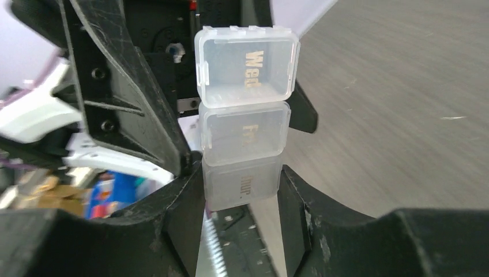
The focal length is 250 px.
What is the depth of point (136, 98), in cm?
11.8
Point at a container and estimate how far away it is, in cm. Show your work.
Pixel: (247, 56)
Endpoints: (246, 27), (247, 104)
Apparent size = √((247 - 246)² + (104 - 27)²) = 77 px
Actual size ≈ 2.8 cm
Distance from the camera = focal length · actual size / apparent size = 250 · 2.8 / 77 = 9.1 cm
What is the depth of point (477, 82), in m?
0.367
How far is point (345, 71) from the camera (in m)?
0.531
